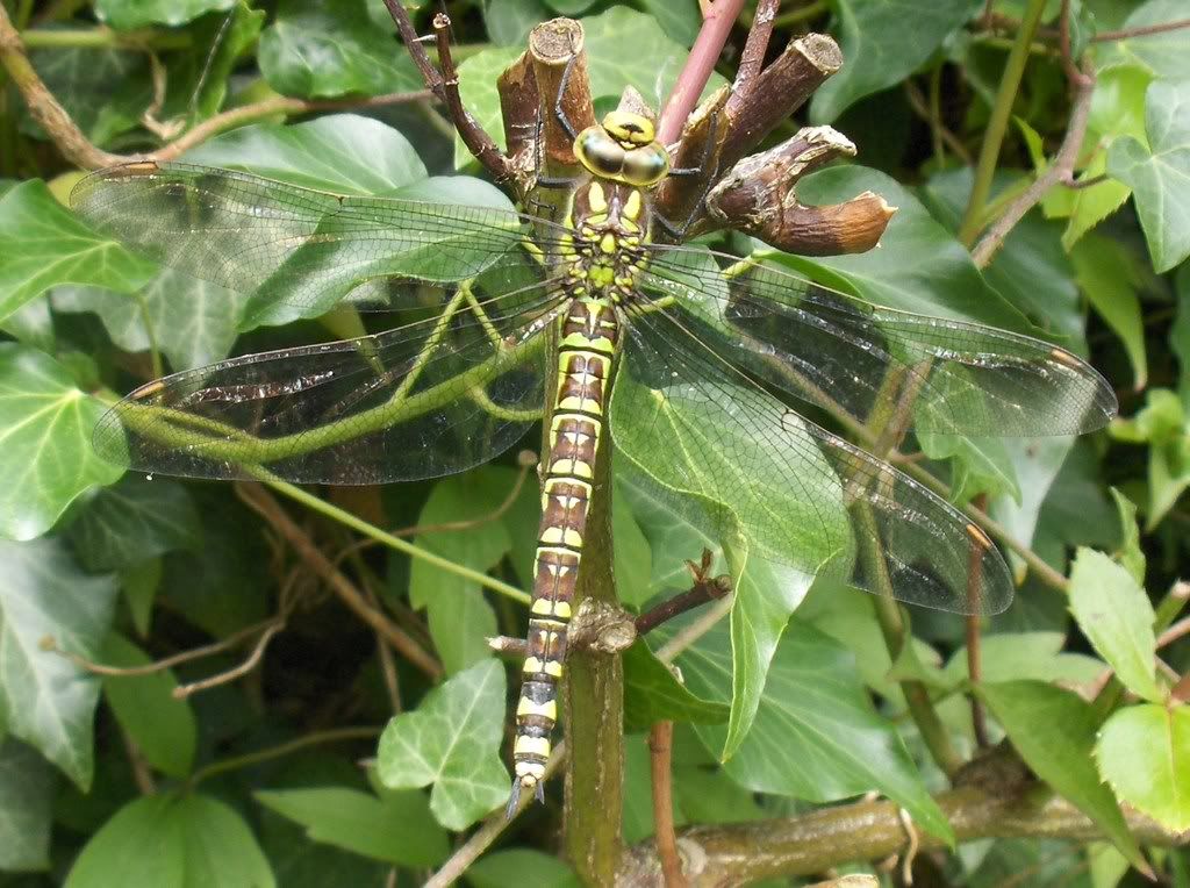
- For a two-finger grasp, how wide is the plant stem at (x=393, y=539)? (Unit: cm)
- about 0.1 cm
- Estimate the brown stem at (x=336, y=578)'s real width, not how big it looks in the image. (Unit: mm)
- about 2 mm
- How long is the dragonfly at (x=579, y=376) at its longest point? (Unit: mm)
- about 96 mm
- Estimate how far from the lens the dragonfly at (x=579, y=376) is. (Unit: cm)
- about 16.5 cm
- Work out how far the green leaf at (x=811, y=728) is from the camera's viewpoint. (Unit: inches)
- about 6.6 in
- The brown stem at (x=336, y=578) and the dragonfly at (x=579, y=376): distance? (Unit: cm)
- about 5.8 cm
